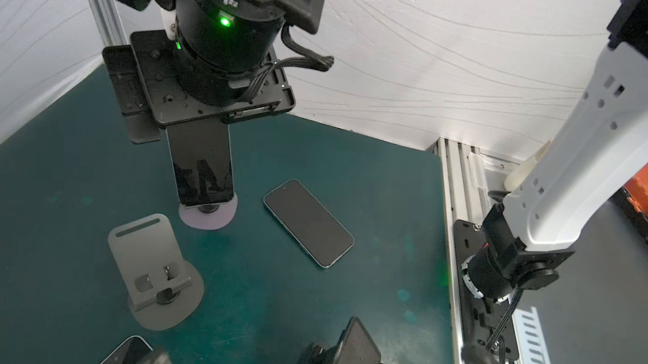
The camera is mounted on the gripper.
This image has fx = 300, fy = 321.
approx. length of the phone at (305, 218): 5.8 in
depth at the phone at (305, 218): 18.4 in
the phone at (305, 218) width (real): 2.7 in
